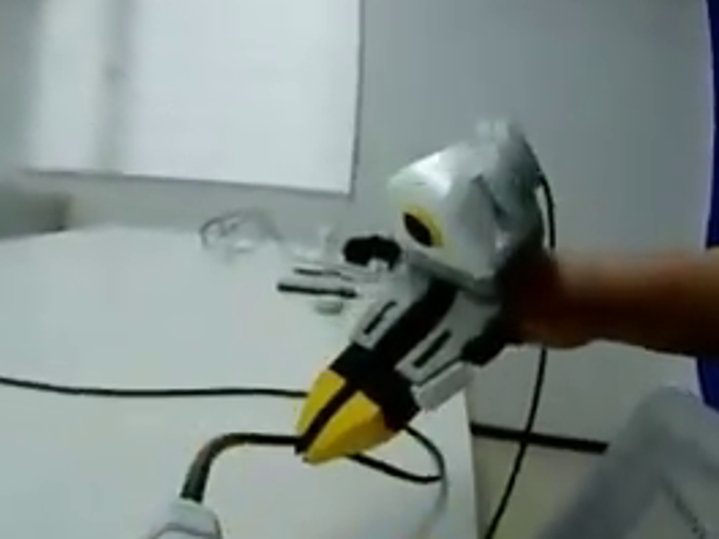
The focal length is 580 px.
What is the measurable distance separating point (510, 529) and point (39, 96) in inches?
112.05

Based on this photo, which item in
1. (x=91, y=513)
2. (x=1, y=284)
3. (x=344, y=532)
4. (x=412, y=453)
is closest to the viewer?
(x=91, y=513)

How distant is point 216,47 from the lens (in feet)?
7.92

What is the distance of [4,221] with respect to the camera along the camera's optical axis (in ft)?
5.26

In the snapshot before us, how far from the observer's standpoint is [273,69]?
7.916 ft

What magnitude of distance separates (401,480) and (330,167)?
2.11 meters

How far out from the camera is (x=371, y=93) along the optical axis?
236.9cm

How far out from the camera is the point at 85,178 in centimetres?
253.5

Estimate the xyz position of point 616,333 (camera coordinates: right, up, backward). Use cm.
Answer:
(16.7, -3.6, -33.9)

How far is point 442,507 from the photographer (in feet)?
1.34

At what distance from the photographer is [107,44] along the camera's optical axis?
2442 mm

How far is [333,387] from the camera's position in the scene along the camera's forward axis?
330 mm

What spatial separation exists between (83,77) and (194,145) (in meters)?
0.70

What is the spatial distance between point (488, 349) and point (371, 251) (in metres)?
1.51

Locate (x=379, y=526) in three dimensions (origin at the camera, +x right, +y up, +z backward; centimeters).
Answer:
(2.3, -17.5, -37.2)

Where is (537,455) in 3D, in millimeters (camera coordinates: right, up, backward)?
(829, -778, -2370)

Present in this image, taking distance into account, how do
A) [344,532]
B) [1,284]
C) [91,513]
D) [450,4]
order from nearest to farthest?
[91,513] → [344,532] → [1,284] → [450,4]

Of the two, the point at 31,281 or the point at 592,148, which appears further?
the point at 592,148

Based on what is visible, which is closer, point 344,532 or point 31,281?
point 344,532

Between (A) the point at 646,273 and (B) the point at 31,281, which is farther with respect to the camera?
(B) the point at 31,281

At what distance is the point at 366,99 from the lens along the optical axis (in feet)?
7.79

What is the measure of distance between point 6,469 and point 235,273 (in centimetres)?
97.2

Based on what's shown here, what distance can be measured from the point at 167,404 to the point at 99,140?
93.55 inches
